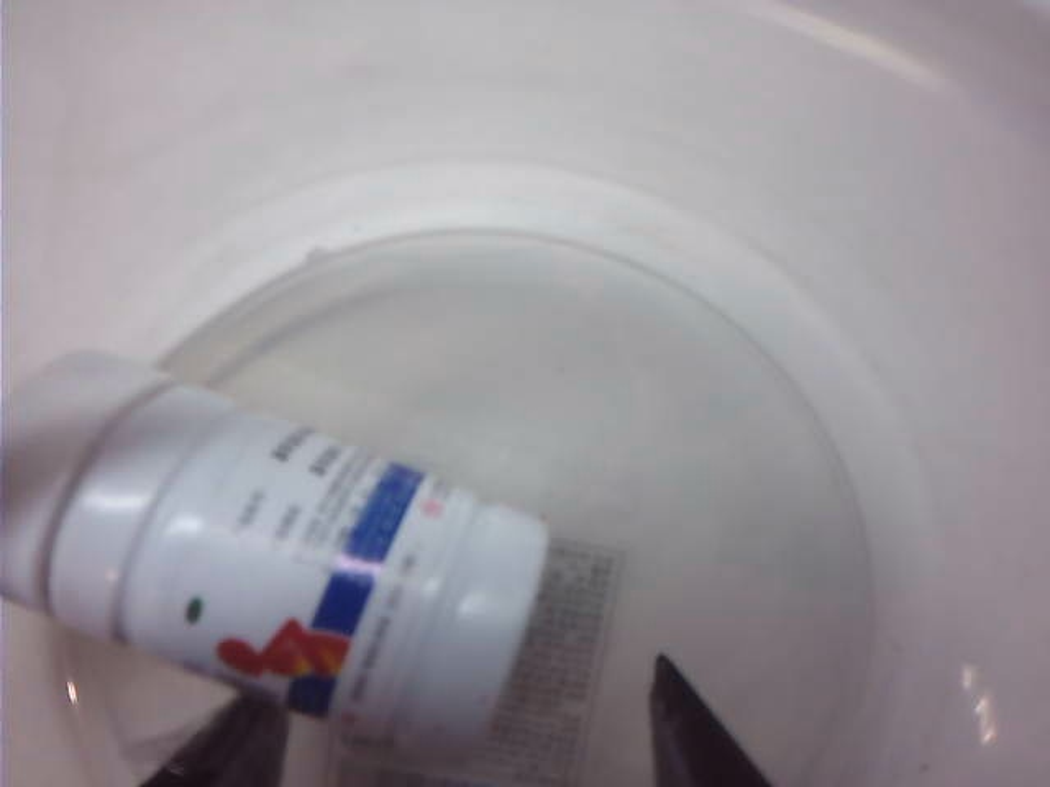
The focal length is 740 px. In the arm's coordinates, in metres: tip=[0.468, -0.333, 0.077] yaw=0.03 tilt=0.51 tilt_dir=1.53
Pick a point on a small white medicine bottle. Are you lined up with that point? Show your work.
Small white medicine bottle: pixel (281, 574)
Where the gripper would land: (466, 693)
Gap right in the picture ≈ -0.019 m
Gap up in the picture ≈ 0.018 m
Picture right, in the arm's axes = (cos(yaw), sin(yaw)) = (cos(0.03), sin(0.03)) = (1.000, 0.030)
Picture up, in the arm's axes = (-sin(yaw), cos(yaw)) = (-0.030, 1.000)
Move = gap right × picture right + gap up × picture up = -0.019 × (1.000, 0.030) + 0.018 × (-0.030, 1.000) = (-0.020, 0.017) m
Goal = tip + move = (0.468, -0.333) + (-0.020, 0.017) = (0.448, -0.316) m
Length of the move = √((-0.020)² + 0.017²) = 0.026 m
Lined up (within 0.02 m)? 0.026 ≥ 0.02, so no
